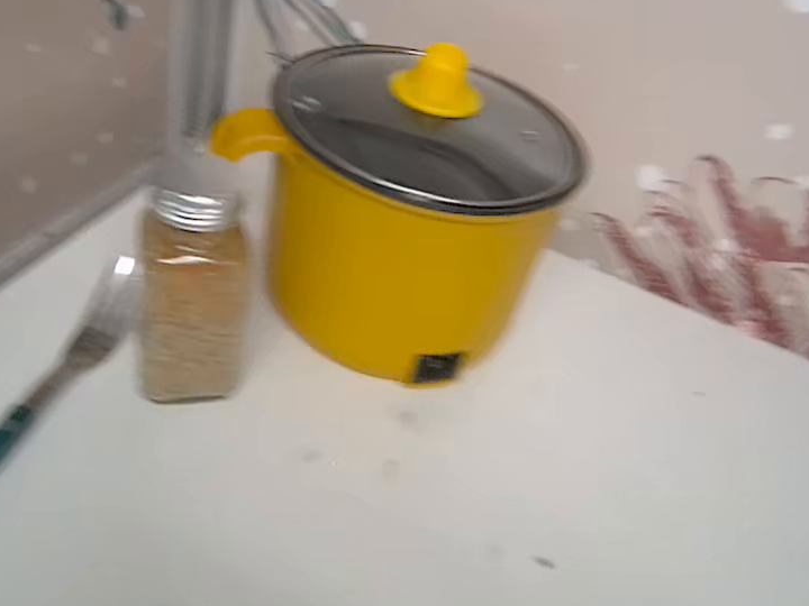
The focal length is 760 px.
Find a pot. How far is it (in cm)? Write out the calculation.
Location: (400, 236)
Edge pixels: (245, 110), (527, 286)
Size in pixels = sqrt((527 - 245)^2 + (286 - 110)^2) = 332 px
Real size: about 17.1 cm
Depth = focal length * real size / size in pixels = 760 * 17.1 / 332 = 39.1 cm
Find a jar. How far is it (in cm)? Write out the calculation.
Location: (194, 294)
Edge pixels: (194, 139), (194, 402)
Size in pixels = 402 - 139 = 263 px
Real size: about 12.3 cm
Depth = focal length * real size / size in pixels = 760 * 12.3 / 263 = 35.5 cm
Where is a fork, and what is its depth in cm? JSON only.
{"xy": [16, 421], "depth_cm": 35.8}
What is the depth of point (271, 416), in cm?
39.7
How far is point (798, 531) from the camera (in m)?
0.405
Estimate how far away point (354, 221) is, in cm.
36.9
